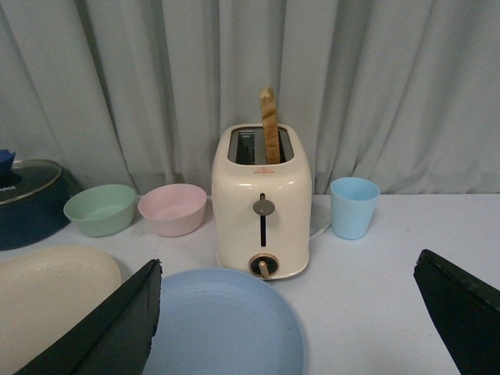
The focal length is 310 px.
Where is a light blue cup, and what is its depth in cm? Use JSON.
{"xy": [353, 216], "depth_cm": 48.1}
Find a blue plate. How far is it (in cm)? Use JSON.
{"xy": [226, 323], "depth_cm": 37.3}
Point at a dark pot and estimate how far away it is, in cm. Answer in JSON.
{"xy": [33, 189], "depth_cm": 49.7}
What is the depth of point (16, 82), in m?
0.508
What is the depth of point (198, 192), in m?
0.580
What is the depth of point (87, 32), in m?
0.475
